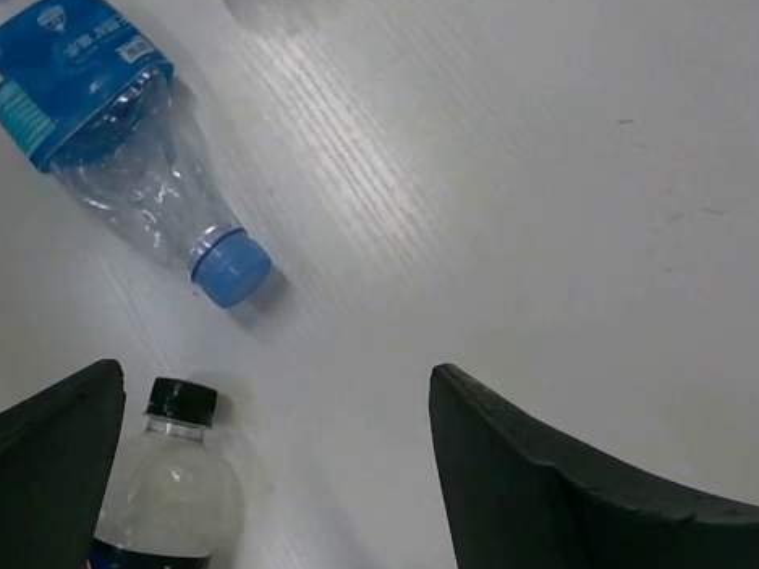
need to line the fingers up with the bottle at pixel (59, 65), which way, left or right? Left.
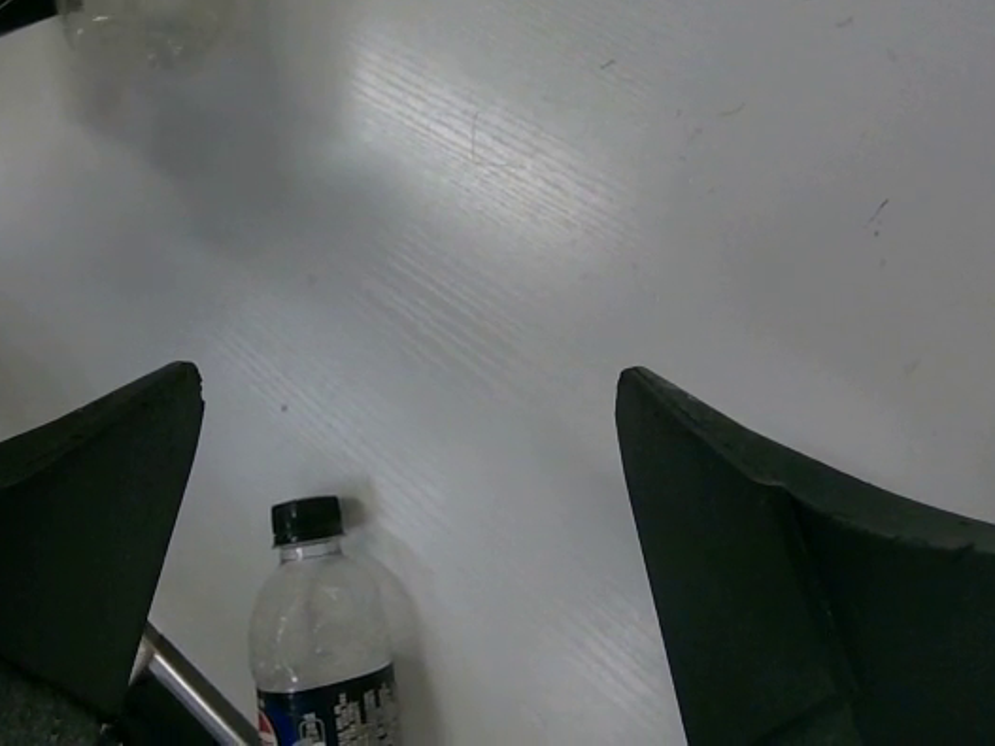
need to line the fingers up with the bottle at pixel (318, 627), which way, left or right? Left.
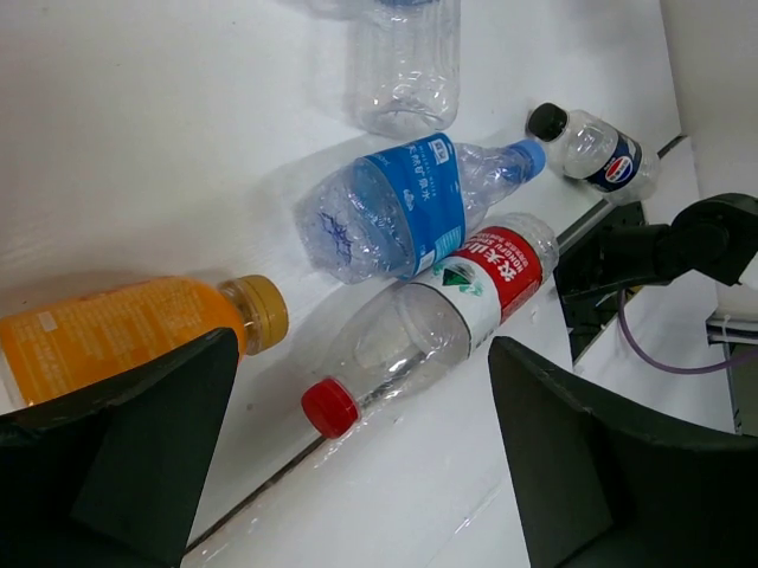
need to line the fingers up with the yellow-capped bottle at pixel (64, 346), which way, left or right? Left.
